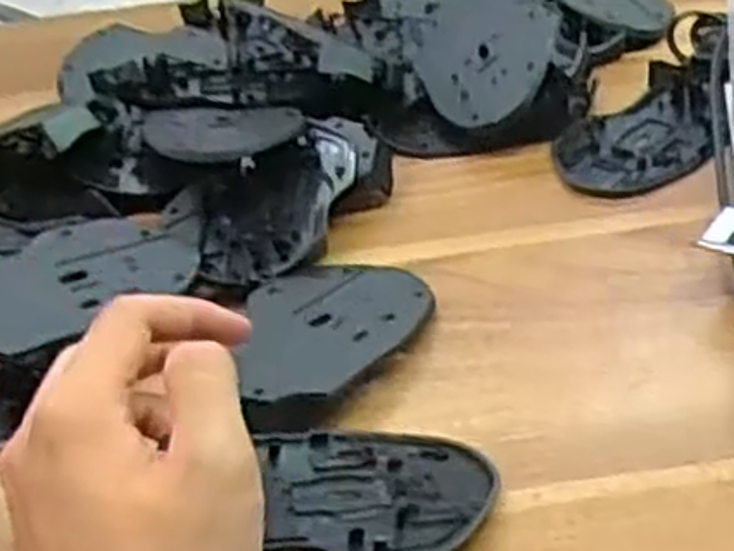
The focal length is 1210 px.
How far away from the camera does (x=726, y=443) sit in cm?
44.2

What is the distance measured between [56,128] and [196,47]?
0.456 ft

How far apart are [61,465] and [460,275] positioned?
22.8 centimetres

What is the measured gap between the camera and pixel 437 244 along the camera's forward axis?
22.28 inches

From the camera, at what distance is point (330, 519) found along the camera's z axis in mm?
410

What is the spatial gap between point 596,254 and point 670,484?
148mm

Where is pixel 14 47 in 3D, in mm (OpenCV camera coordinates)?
(-234, -154, 899)

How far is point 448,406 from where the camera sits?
18.81 inches

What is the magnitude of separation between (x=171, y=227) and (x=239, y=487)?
0.855 feet

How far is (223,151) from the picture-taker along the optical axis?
0.61 meters

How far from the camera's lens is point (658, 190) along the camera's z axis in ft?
1.88

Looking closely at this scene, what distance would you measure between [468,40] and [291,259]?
0.602 feet

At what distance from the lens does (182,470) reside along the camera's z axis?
353 millimetres

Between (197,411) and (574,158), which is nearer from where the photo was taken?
(197,411)

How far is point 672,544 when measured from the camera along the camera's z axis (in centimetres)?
39.8

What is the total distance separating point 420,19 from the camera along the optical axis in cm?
73.7

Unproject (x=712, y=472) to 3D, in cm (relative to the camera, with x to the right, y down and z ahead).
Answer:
(12.5, 7.1, 41.9)

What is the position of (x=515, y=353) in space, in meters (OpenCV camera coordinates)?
(0.063, 0.033, 0.505)

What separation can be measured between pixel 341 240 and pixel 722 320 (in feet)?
0.59

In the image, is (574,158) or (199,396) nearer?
(199,396)
